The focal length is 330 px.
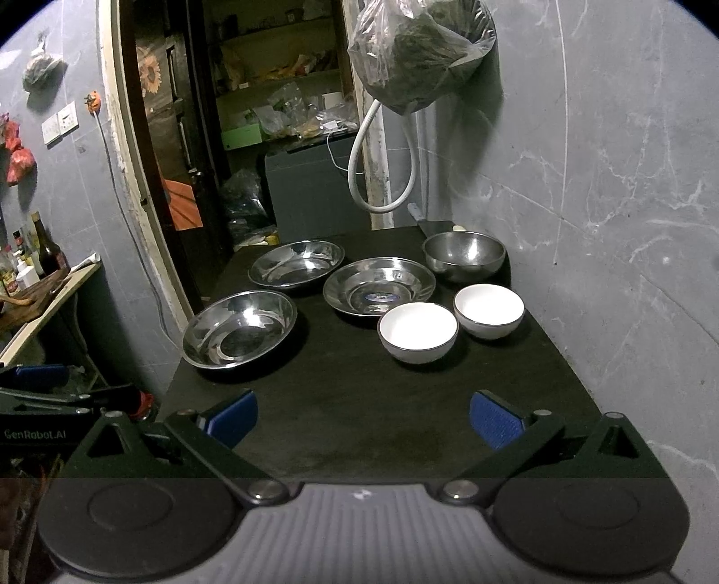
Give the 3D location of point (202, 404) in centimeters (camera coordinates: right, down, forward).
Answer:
(-18.5, 10.4, 34.4)

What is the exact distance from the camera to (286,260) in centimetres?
59.5

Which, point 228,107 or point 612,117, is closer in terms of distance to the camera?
point 612,117

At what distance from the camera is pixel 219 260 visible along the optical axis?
5.731ft

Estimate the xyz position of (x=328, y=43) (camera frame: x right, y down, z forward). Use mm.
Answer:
(-212, -1632, 1528)

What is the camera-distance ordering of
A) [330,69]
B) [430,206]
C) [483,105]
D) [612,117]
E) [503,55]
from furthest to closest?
[330,69] → [430,206] → [483,105] → [503,55] → [612,117]

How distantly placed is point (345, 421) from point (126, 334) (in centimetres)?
115.0

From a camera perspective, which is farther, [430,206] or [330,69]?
[330,69]

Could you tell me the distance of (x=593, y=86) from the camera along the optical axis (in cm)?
19.3

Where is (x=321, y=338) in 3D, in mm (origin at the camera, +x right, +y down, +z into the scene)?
(-54, 31, 422)

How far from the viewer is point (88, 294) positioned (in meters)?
0.927

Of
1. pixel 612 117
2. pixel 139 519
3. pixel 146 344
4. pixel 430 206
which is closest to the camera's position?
pixel 139 519

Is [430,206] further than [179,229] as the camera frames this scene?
No

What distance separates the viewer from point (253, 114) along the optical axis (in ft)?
5.762

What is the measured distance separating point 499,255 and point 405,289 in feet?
0.496

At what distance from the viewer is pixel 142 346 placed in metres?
1.086

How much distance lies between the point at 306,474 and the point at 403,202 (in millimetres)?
807

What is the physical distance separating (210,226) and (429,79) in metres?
1.547

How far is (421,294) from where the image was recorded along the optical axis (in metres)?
0.450

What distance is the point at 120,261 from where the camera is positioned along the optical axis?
2.925ft

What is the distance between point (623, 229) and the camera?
21.9cm

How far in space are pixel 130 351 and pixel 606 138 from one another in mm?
1470

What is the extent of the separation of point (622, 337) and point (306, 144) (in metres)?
1.257
